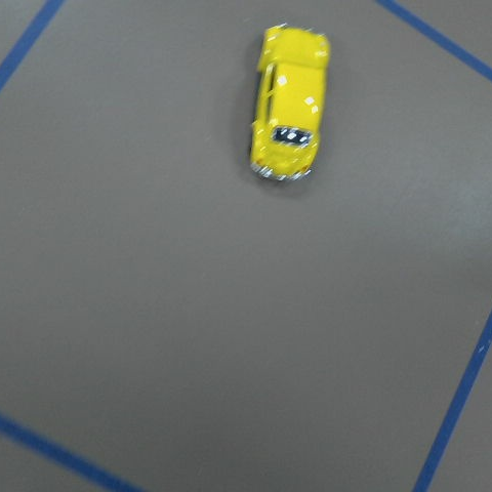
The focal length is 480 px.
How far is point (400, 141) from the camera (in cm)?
36.2
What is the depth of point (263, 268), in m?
0.337
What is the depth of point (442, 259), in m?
0.358
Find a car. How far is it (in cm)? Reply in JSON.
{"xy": [293, 64], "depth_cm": 32.2}
